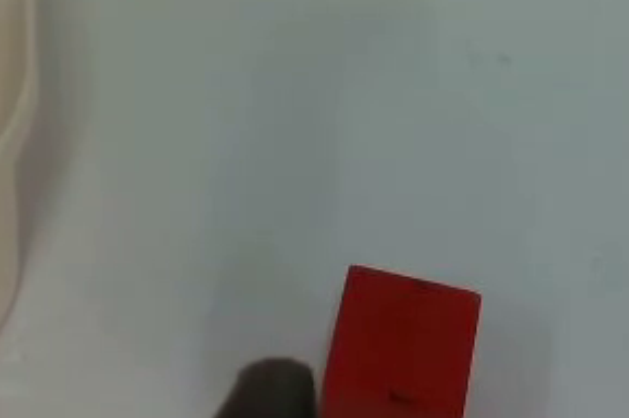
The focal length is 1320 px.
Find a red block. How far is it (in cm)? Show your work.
Location: (401, 364)
Opposite edges: (330, 351), (468, 381)
Size in pixels = √((468 - 330)² + (381 - 351)²) = 141 px
Actual size ≈ 4.9 cm
Distance = focal length × actual size / size in pixels = 1320 × 4.9 / 141 = 45.9 cm
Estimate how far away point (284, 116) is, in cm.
58.8
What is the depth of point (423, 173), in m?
0.576
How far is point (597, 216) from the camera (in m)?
0.571
